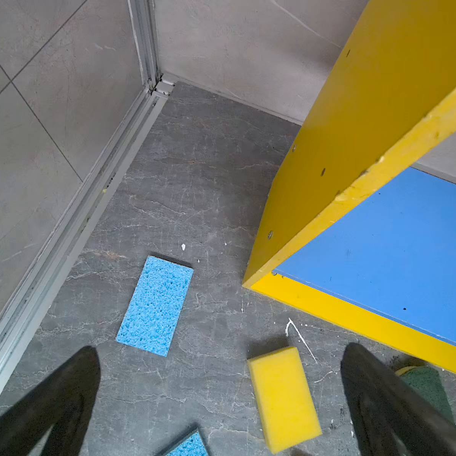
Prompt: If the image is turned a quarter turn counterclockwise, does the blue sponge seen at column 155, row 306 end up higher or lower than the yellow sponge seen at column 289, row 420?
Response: lower

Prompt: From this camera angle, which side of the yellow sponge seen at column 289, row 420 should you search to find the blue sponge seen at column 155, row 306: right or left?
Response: left

